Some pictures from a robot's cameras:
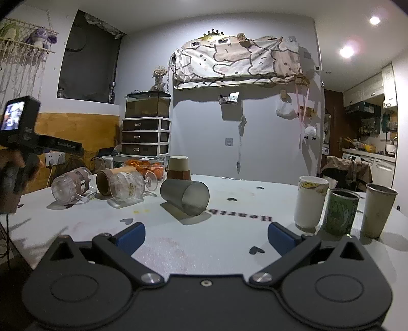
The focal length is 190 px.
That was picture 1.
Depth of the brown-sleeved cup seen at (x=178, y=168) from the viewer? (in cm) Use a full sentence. Relative to the camera, the brown-sleeved cup seen at (x=178, y=168) sits at a depth of 53 cm.
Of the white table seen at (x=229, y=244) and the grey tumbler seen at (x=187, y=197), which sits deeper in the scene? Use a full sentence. Of the white table seen at (x=229, y=244) and the grey tumbler seen at (x=187, y=197), the camera is farther from the grey tumbler.
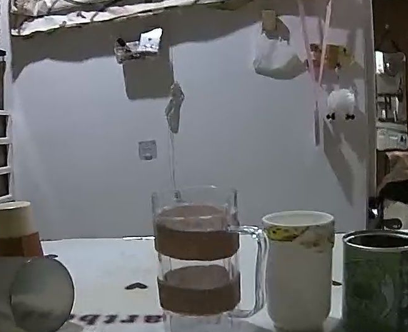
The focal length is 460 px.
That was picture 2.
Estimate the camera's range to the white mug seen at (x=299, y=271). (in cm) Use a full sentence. From the lens, the white mug seen at (x=299, y=271) is about 37 cm away.
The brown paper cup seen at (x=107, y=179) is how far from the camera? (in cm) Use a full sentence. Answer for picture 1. The brown paper cup seen at (x=107, y=179) has a depth from the camera of 48 cm.
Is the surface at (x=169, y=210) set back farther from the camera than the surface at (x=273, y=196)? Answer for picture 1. no
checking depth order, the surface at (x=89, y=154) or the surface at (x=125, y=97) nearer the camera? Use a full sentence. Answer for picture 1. Of the surface at (x=89, y=154) and the surface at (x=125, y=97), the camera is closer to the surface at (x=89, y=154).
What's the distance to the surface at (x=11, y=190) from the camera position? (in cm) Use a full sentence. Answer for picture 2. The estimated depth of the surface at (x=11, y=190) from the camera is 143 cm.
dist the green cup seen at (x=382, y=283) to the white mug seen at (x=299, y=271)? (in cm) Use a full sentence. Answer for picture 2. The distance of the green cup seen at (x=382, y=283) from the white mug seen at (x=299, y=271) is about 7 cm.
